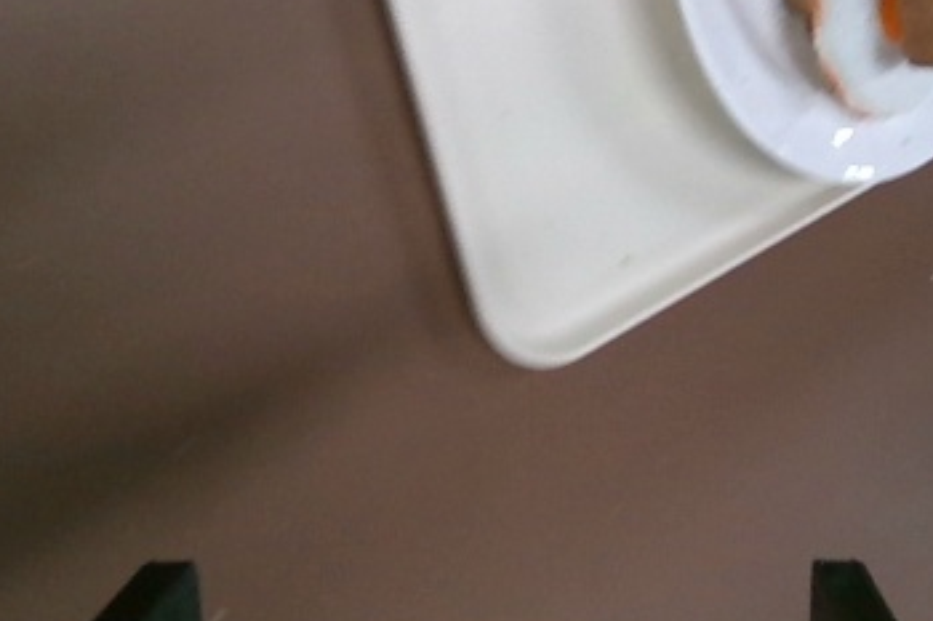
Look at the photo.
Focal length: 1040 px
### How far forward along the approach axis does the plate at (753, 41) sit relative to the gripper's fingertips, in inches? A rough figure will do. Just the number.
9

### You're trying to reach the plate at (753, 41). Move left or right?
right

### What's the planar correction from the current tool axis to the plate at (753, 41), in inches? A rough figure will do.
right by 3, up by 4

